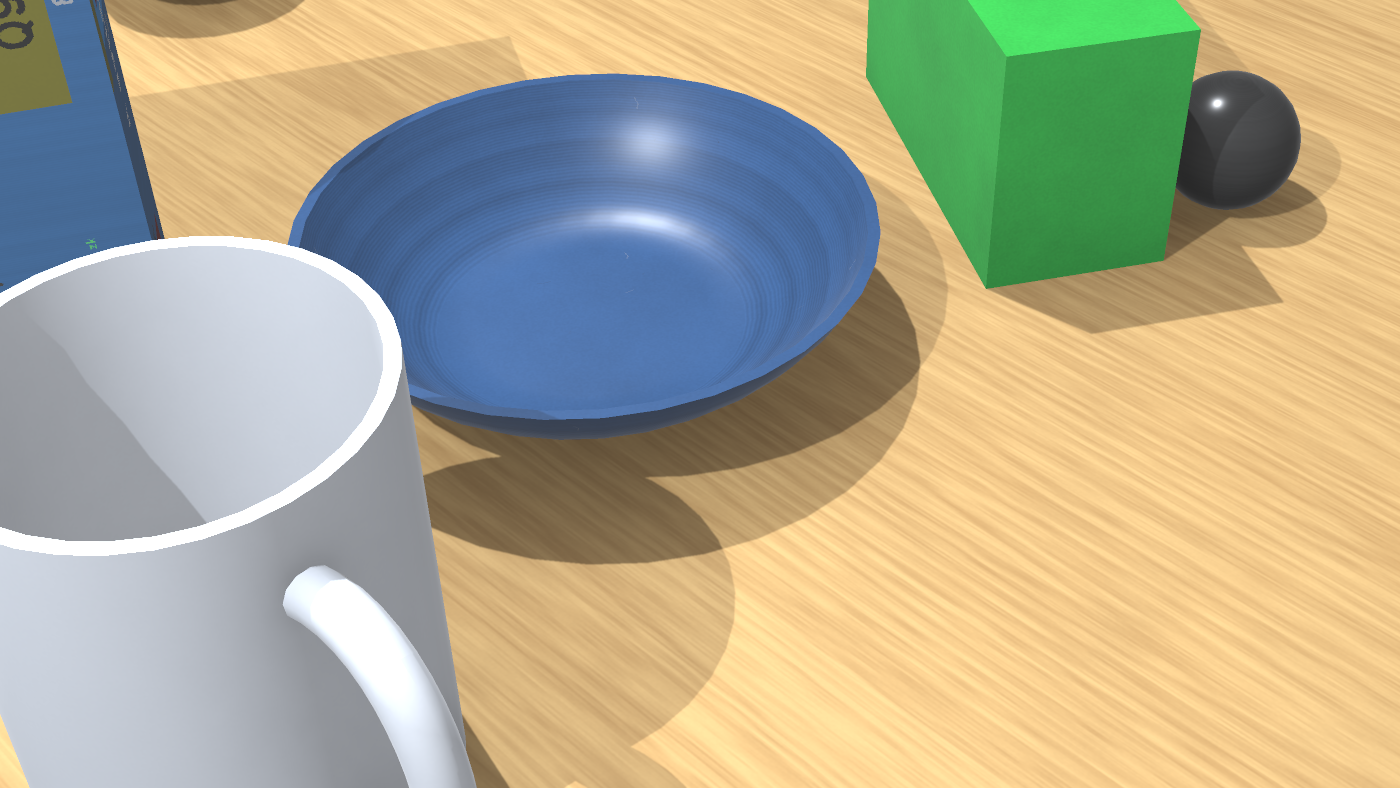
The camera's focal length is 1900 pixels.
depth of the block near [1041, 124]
46.5 cm.
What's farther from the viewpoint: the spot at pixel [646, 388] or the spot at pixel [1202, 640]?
The spot at pixel [646, 388].
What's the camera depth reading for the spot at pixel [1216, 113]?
49.5 cm.
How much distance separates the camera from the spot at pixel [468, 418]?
41.8 cm.
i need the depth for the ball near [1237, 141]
49.3 cm.
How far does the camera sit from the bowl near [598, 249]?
50.5 cm.
